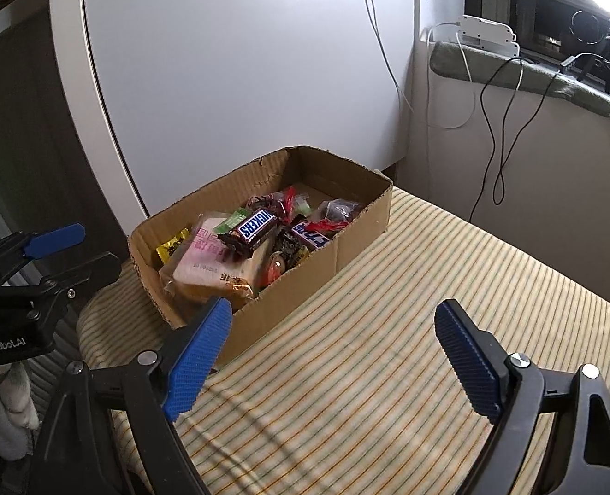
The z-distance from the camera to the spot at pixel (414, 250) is 30 centimetres.
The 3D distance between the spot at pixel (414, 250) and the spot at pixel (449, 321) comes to 22 centimetres.
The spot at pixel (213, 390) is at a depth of 21 centimetres.
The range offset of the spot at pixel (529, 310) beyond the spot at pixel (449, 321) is 13 centimetres.
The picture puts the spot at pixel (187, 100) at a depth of 30 centimetres.
